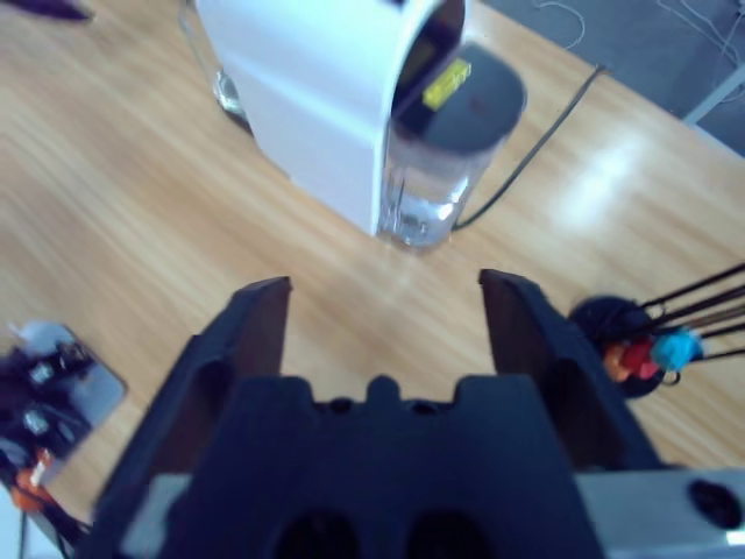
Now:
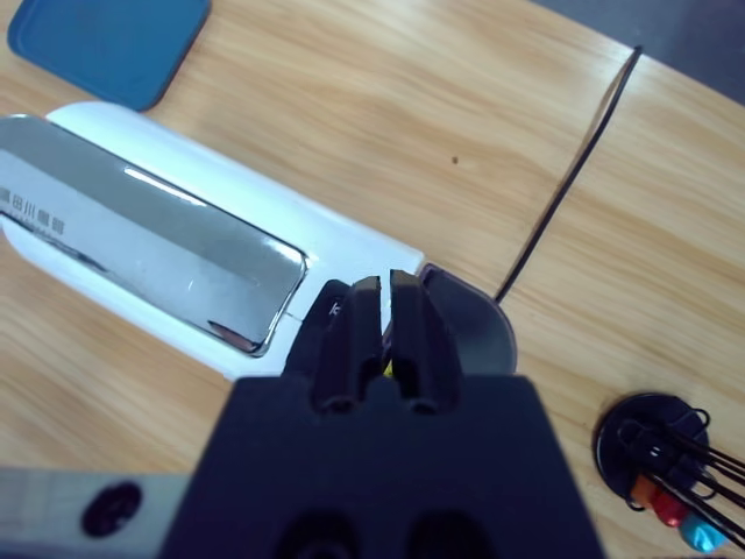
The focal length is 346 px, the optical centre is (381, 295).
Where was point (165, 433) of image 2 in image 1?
[154, 259]
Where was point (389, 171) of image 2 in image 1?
hidden
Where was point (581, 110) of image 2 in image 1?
[560, 95]
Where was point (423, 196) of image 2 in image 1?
hidden
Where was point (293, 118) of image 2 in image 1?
hidden
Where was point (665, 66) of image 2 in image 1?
[617, 82]
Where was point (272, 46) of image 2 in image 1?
hidden
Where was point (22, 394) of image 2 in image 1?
[12, 202]
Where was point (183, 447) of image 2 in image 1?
[167, 275]
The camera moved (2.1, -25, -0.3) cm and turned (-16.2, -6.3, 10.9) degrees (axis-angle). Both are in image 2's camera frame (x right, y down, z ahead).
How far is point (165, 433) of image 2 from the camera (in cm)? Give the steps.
Same point in image 1: (154, 259)
Lens distortion: small
Without the rotation = (154, 259) rotated by (16.2, 6.3, -10.9) degrees = (183, 202)
Disparity in y = 202 - 433 = -231 px
Pixels from centre = 202 - 295 = -93 px
Depth = (focal length × move down - pixels from centre × move ahead) / disparity = (346 × (-25) - (-93) × (-0.3)) / (-231) = (-8650 - 27.9) / (-231) = -8677.9 / (-231) = 37.6 cm
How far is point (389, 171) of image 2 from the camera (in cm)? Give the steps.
Same point in image 1: hidden, so can't triangulate
Depth by eye ≈ 36.3 cm
